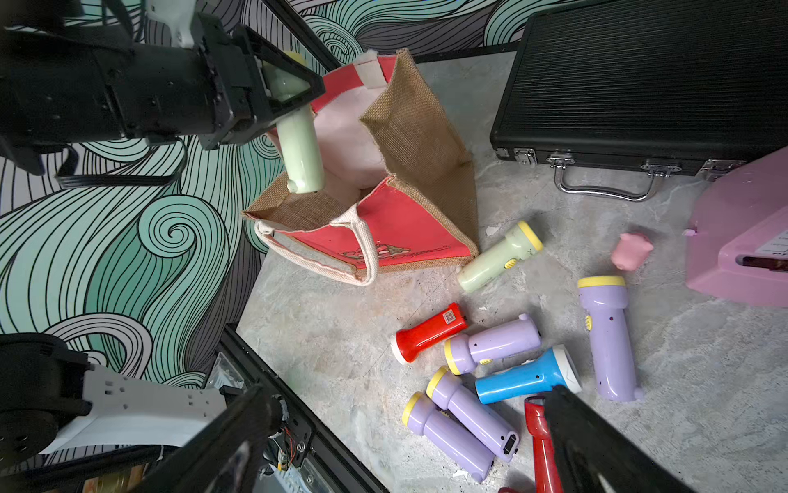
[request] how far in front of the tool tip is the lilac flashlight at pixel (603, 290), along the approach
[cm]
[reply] About 19.6 centimetres.
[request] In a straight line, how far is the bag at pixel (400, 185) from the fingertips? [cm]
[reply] It's 19.6 centimetres.
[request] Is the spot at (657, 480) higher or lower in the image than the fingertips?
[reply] The spot at (657, 480) is lower in the image.
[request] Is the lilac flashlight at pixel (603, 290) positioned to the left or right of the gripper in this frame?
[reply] Going by the photo, right.
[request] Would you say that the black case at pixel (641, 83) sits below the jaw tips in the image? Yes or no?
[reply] No.
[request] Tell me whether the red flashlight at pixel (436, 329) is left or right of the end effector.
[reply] I'd say right.
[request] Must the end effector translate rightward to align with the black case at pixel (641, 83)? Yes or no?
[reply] Yes
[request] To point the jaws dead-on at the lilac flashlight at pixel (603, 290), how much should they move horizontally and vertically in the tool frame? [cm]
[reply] It's 22.5 centimetres to the right and 9.5 centimetres down in the gripper's frame.
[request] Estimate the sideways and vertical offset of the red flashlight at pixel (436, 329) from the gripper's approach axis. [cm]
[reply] The alignment correction needed for the red flashlight at pixel (436, 329) in the end effector's frame is 5.1 centimetres to the right and 20.6 centimetres down.
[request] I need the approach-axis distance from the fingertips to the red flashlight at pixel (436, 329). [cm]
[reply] 25.7 centimetres from the fingertips.
